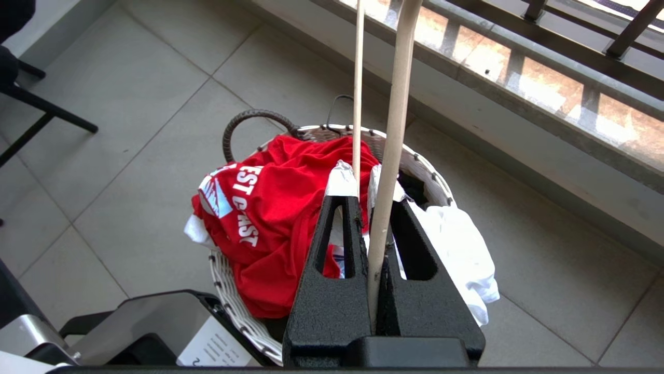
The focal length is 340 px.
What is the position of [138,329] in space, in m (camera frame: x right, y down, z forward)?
(-0.336, 0.247, 0.577)

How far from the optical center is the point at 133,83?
1.09m

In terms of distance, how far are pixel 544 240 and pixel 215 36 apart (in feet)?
3.53

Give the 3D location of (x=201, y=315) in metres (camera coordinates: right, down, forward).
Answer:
(-0.219, 0.213, 0.555)

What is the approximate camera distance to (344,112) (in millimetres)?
901

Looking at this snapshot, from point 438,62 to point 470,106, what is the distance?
4.46 inches

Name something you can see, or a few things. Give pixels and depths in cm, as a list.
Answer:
- dark stand leg (47, 108): 93.0 cm

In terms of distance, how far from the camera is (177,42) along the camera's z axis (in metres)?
1.11

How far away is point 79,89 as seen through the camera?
1.14 meters

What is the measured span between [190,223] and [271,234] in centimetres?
18.3

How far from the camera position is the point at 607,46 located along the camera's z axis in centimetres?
47.1

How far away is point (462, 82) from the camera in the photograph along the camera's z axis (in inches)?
23.50

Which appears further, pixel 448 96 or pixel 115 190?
pixel 115 190

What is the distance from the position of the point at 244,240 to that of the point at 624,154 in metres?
0.54

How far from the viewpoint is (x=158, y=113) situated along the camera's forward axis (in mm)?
1033

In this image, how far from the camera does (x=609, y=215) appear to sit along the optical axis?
636 mm

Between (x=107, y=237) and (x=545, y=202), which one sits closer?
(x=545, y=202)

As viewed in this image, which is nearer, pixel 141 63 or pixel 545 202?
pixel 545 202
